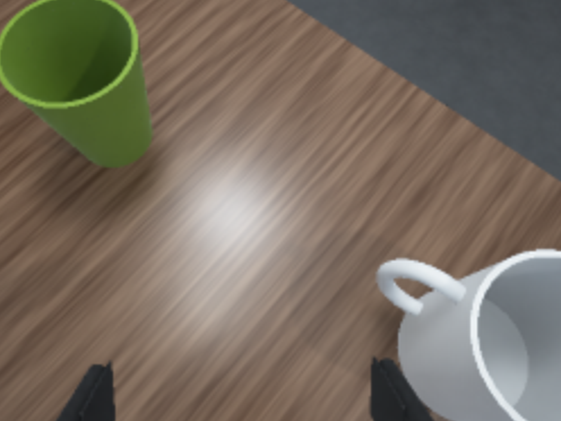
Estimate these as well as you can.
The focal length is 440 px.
Could you check which is nearer to the camera, the point at <320, 109> or the cup at <78, 66>?
Answer: the cup at <78, 66>
Give the 3D distance separating the point at <225, 64> and the point at <80, 41>. Give it in centimetres. Roughly is fine.
Answer: 12 cm
What's the depth of the mug at <534, 351> in this frame, in centimetres? Roughly is fine.
Answer: 30 cm
How far away from the viewer does the point at <80, 41> sit, in centimetres? Roughly is fine.
Answer: 29 cm
